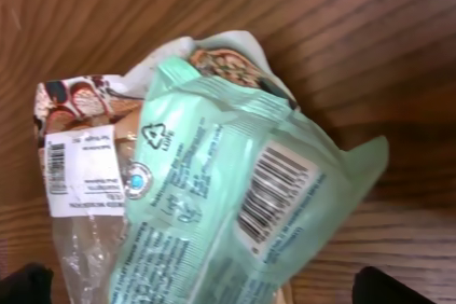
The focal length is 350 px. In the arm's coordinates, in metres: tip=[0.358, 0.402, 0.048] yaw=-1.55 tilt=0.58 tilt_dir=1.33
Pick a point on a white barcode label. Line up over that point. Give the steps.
White barcode label: pixel (285, 173)
Spot straight below the gripper: (226, 267)
Gap right in the picture ≈ 0.013 m
Gap up in the picture ≈ 0.029 m
Picture right, in the arm's axes = (cos(yaw), sin(yaw)) = (cos(-1.55), sin(-1.55)) = (0.021, -1.000)
Picture up, in the arm's axes = (-sin(yaw), cos(yaw)) = (1.000, 0.021)
Move = gap right × picture right + gap up × picture up = 0.013 × (0.021, -1.000) + 0.029 × (1.000, 0.021) = (0.029, -0.012) m
Target = tip + move = (0.358, 0.402) + (0.029, -0.012) = (0.387, 0.390) m
Distance to move = √(0.029² + (-0.012)²) = 0.031 m
Lined up to begin with (within 0.02 m)? 0.031 ≥ 0.02, so no
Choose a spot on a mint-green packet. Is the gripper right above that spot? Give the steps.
Mint-green packet: pixel (247, 188)
Spot straight below the gripper: (226, 267)
Gap right in the picture ≈ 0.002 m
Gap up in the picture ≈ 0.023 m
Picture right, in the arm's axes = (cos(yaw), sin(yaw)) = (cos(-1.55), sin(-1.55)) = (0.021, -1.000)
Picture up, in the arm's axes = (-sin(yaw), cos(yaw)) = (1.000, 0.021)
Move = gap right × picture right + gap up × picture up = 0.002 × (0.021, -1.000) + 0.023 × (1.000, 0.021) = (0.023, -0.002) m
Target = tip + move = (0.358, 0.402) + (0.023, -0.002) = (0.381, 0.400) m
Distance to move = √(0.023² + (-0.002)²) = 0.023 m
Lined up (within 0.02 m)? 0.023 ≥ 0.02, so no
